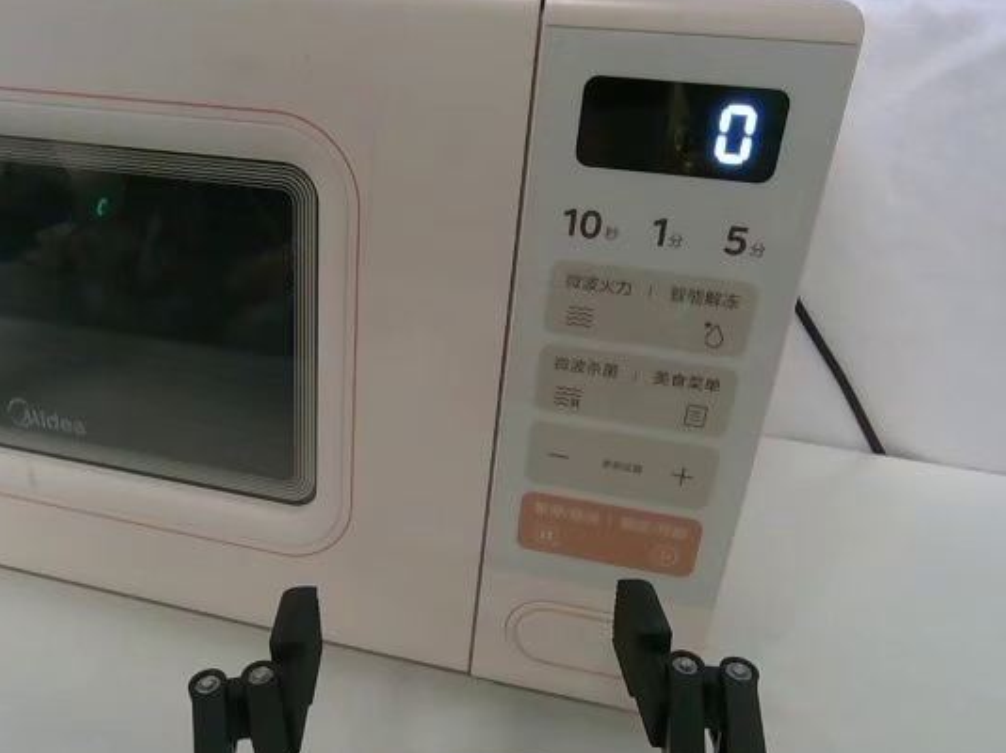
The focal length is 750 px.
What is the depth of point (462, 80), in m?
0.205
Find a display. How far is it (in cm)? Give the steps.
Position in the image: (641, 125)
Endpoints: (581, 118), (779, 137)
Span in the image = √((779 - 581)² + (137 - 118)²) = 199 px
Actual span ≈ 5.2 cm
Depth = focal length · actual span / span in the image = 750 · 5.2 / 199 = 19.6 cm
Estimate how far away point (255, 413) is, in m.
0.267
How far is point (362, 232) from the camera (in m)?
0.229
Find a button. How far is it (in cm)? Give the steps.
Position in the image: (686, 313)
Endpoints: (548, 296), (750, 320)
Span in the image = √((750 - 548)² + (320 - 296)²) = 203 px
Actual span ≈ 5.8 cm
Depth = focal length · actual span / span in the image = 750 · 5.8 / 203 = 21.4 cm
